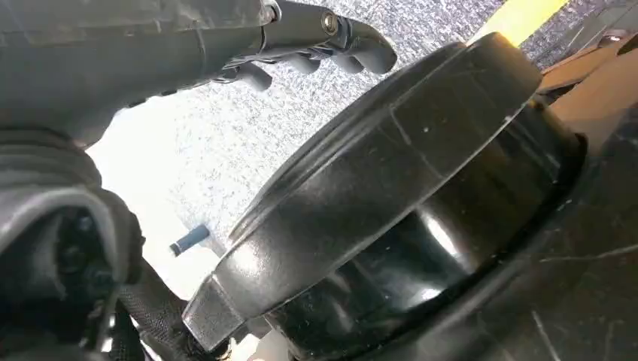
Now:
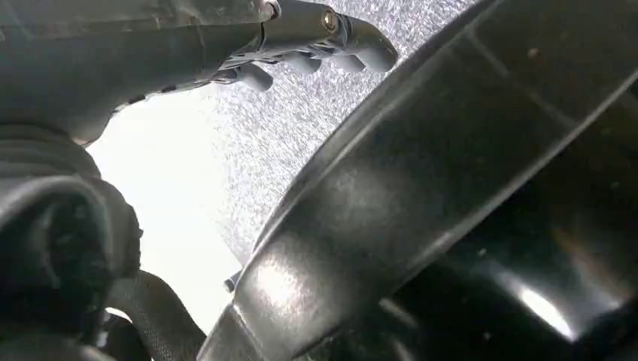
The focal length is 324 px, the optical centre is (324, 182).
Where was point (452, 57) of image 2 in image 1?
[379, 126]
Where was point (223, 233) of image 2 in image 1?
[168, 195]
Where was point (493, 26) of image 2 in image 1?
[405, 110]
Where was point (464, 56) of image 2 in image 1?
[386, 127]
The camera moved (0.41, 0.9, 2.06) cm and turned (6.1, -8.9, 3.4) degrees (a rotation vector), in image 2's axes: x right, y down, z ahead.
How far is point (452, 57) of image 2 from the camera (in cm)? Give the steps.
Match in image 1: (379, 126)
Lens distortion: small
With the camera's turn undone = (379, 126) rotated by (-6.1, 8.9, -3.4) degrees = (429, 155)
Disparity in y = 155 − 57 = 98 px
Pixels from centre = 155 − 182 = -27 px
Depth = (focal length × move down − pixels from centre × move ahead) ÷ disparity = (324 × 0.9 − (-27) × 2.06) ÷ 98 = (291.6 − (-55.62)) ÷ 98 = 347.22 ÷ 98 = 3.5 cm
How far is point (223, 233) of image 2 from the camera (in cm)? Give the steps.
Match in image 1: (168, 195)
Lens distortion: small
With the camera's turn undone = (168, 195) rotated by (-6.1, 8.9, -3.4) degrees = (227, 235)
Disparity in x = 227 − 223 = 4 px, too small to triangulate
Depth by eye ≈ 96.9 cm
